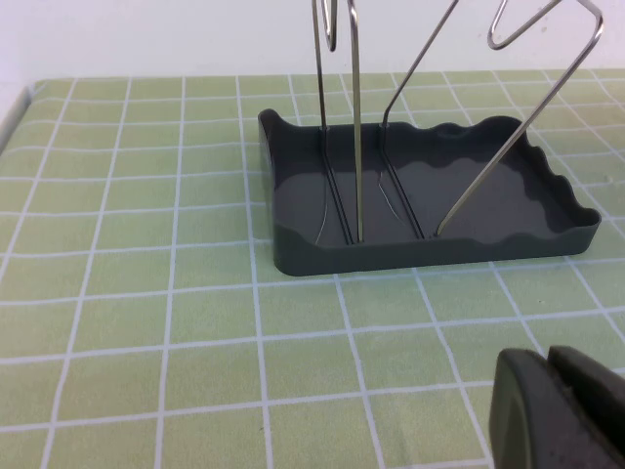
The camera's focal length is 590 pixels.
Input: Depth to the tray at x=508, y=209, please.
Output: 17.3 in
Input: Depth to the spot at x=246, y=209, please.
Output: 17.0 in
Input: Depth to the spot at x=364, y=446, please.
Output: 11.0 in
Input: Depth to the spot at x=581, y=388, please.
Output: 3.7 in
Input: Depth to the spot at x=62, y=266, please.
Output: 14.9 in
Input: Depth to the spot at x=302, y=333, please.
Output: 13.2 in
